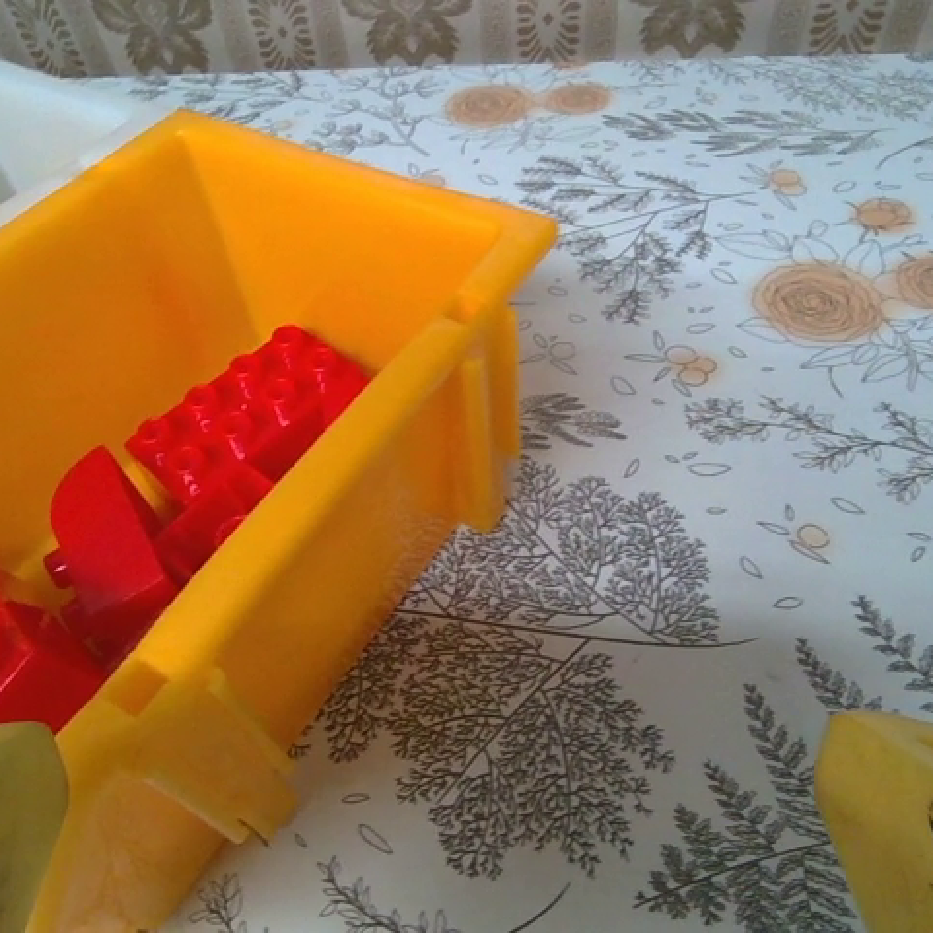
To line up with the orange-yellow bin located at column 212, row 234, the gripper must shift left.
Depth-wise, along the approach, the orange-yellow bin lies in front of the fingers by 16 cm.
